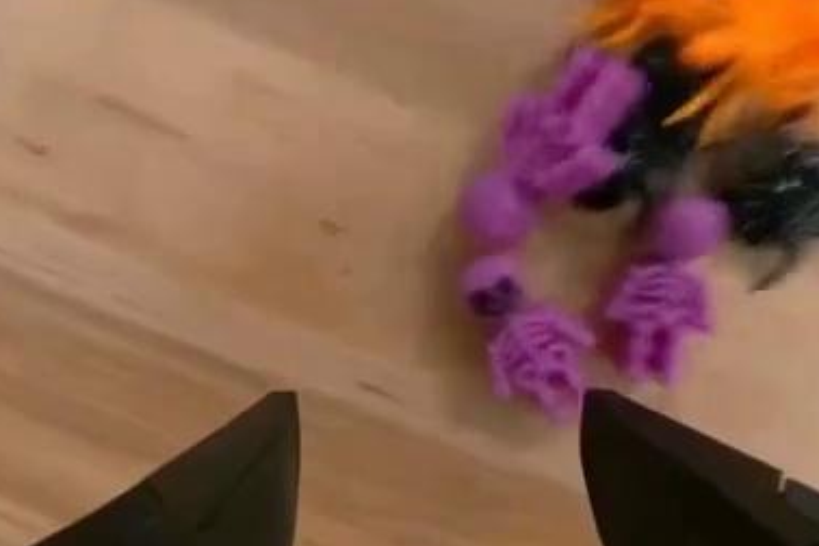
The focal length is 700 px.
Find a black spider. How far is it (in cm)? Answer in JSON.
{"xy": [796, 191], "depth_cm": 12.1}
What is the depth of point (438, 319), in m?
0.13
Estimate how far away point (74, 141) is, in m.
0.13
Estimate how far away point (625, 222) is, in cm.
12.8
